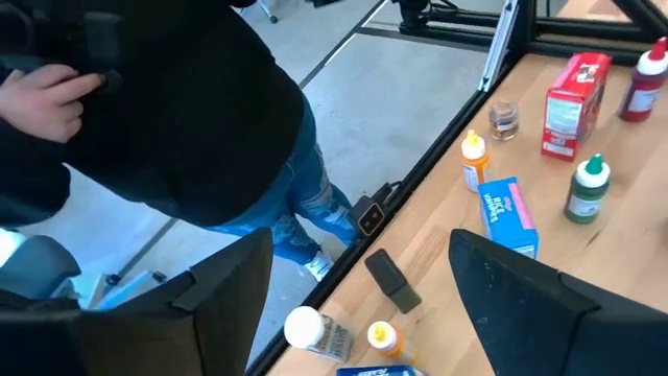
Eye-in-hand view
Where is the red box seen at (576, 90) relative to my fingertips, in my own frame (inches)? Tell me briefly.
Go 10.7 inches right, 0.9 inches up and 12.1 inches forward.
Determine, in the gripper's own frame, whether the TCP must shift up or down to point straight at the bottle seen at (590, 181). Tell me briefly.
It's down.
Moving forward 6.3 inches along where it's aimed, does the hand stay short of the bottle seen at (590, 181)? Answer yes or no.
Yes.
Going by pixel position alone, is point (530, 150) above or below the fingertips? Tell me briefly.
Point (530, 150) appears above the fingertips in the frame.
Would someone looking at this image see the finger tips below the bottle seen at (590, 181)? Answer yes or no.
Yes.
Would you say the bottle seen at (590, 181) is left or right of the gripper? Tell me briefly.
Hmm, right.
